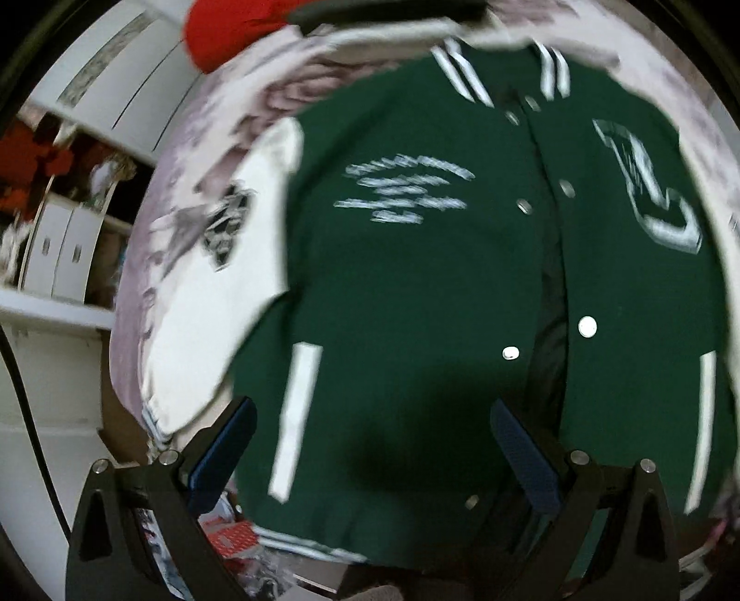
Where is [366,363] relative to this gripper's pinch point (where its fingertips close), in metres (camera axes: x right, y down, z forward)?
(-0.004, 0.006, 0.095)

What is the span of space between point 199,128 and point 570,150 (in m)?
0.806

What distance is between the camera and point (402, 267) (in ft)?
0.734

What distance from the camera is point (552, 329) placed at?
0.559 ft

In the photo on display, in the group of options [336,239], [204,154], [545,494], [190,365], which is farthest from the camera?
[204,154]

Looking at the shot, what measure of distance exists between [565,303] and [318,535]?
11.85 inches

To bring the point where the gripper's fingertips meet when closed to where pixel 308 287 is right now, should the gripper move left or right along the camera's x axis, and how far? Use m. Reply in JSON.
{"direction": "left", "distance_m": 0.058}

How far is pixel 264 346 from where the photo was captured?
26.3cm

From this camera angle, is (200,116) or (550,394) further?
(200,116)

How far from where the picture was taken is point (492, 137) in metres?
0.210

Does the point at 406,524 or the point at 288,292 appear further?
the point at 288,292

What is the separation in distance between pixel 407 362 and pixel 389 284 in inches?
2.49

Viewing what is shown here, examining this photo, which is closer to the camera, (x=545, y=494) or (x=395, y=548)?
(x=545, y=494)

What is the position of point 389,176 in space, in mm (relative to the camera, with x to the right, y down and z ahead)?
(16, -126, 241)

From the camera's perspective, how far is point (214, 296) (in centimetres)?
31.9

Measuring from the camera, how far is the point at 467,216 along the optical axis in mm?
209

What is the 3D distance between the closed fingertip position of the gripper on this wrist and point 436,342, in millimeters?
90

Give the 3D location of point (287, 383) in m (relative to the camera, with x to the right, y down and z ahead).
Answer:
(-0.078, 0.065, 0.249)

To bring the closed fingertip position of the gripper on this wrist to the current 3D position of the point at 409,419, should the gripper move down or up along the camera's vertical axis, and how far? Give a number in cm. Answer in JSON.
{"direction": "down", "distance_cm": 4.6}

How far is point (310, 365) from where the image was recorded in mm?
243

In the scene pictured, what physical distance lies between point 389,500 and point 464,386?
0.374 ft

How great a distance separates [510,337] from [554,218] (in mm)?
102

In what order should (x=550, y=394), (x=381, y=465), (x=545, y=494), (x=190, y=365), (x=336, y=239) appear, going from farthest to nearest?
(x=190, y=365)
(x=336, y=239)
(x=381, y=465)
(x=550, y=394)
(x=545, y=494)

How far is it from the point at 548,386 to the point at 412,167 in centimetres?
21.4

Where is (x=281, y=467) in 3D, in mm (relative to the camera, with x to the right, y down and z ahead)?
(-89, 151, 239)

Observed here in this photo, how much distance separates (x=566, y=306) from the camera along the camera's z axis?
168 millimetres

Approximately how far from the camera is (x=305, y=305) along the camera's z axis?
0.254 m
